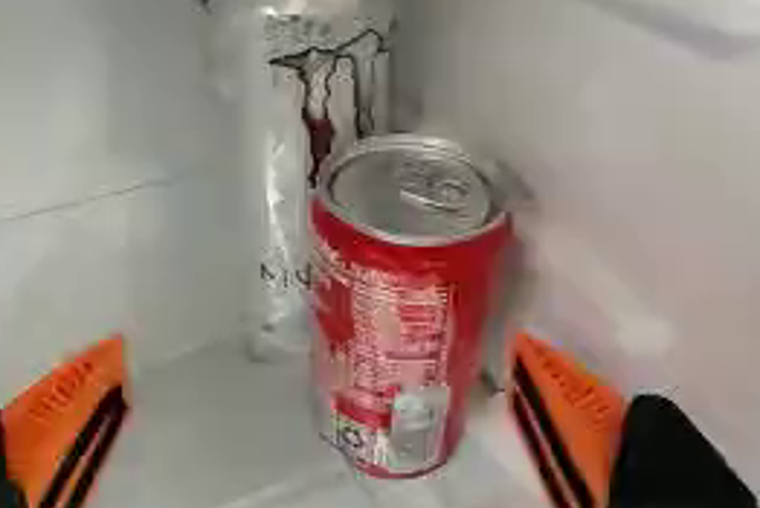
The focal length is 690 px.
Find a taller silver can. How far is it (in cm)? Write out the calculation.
Location: (291, 100)
Edges: (238, 148), (389, 124)
Span in the image = sqrt((389 - 238)^2 + (148 - 124)^2) = 153 px
Real span: about 5.0 cm
Depth = focal length * real span / span in the image = 690 * 5.0 / 153 = 22.5 cm
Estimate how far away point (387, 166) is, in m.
0.199
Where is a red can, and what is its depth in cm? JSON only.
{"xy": [401, 306], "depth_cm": 18.1}
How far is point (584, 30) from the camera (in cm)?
17.6
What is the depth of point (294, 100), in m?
0.210
